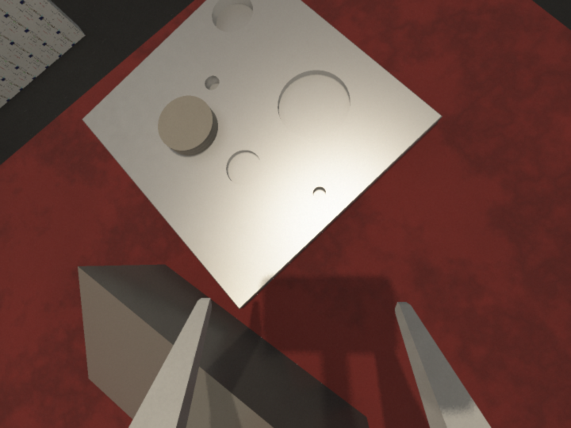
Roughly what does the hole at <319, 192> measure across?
0.8 cm.

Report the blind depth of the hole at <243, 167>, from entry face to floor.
0.4 cm.

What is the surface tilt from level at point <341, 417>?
90 deg.

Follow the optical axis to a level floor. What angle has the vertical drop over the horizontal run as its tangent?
78 deg.

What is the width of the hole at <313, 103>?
4.6 cm.

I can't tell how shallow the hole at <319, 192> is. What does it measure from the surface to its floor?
0.7 cm.

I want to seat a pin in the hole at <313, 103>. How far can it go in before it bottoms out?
0.5 cm.

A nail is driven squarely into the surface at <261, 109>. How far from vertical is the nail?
0 deg.

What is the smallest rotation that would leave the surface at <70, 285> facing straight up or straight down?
0 deg.

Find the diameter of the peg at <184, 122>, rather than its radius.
3.7 cm.

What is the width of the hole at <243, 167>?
2.3 cm.

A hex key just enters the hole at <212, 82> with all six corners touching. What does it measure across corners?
1.0 cm.

